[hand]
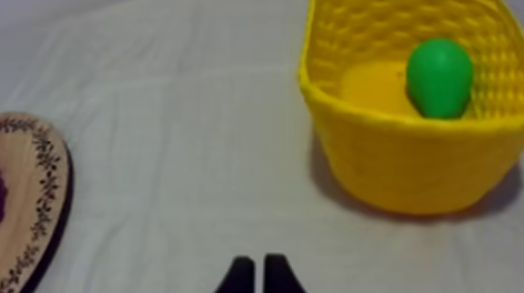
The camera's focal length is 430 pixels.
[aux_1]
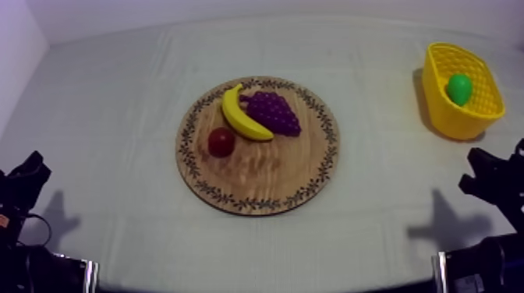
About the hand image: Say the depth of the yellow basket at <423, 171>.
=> Around 25.6cm
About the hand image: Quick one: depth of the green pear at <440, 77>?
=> Around 34.4cm
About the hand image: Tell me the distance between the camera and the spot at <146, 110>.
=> Around 41.9cm
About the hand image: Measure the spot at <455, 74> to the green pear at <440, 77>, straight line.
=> Around 1.4cm
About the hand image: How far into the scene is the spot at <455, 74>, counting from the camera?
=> Around 34.2cm
